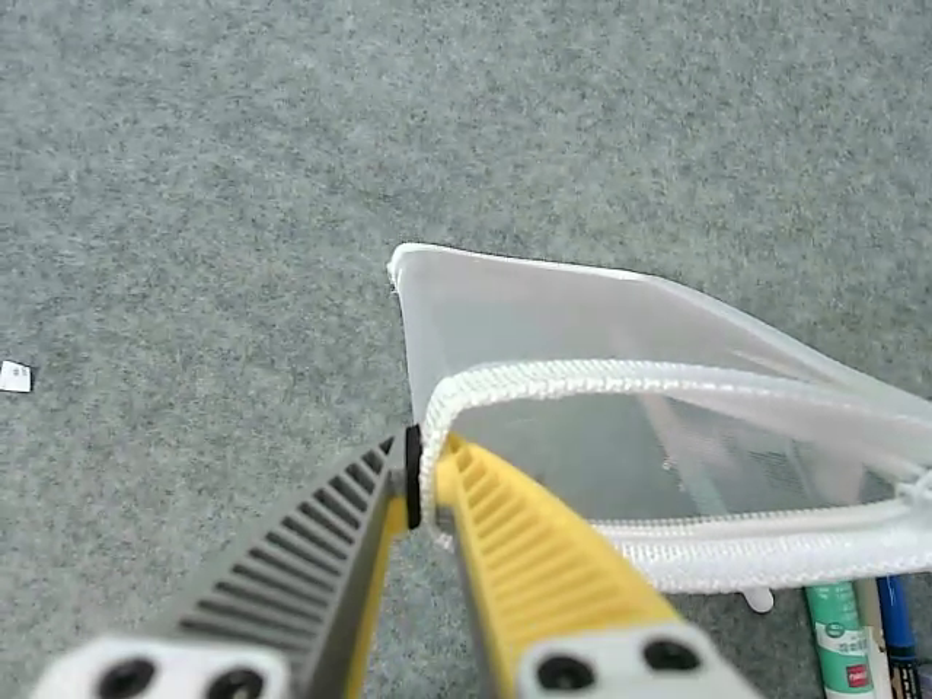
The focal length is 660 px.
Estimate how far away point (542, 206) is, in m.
0.332
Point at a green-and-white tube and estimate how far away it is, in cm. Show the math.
Position in the image: (838, 644)
Endpoints: (818, 646), (866, 637)
Size in the image = √((866 - 818)² + (646 - 637)²) = 49 px
Physical size ≈ 2.2 cm
Distance from the camera = focal length × physical size / size in the image = 660 × 2.2 / 49 = 29.6 cm
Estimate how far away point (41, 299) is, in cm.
30.3
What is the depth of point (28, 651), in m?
0.279
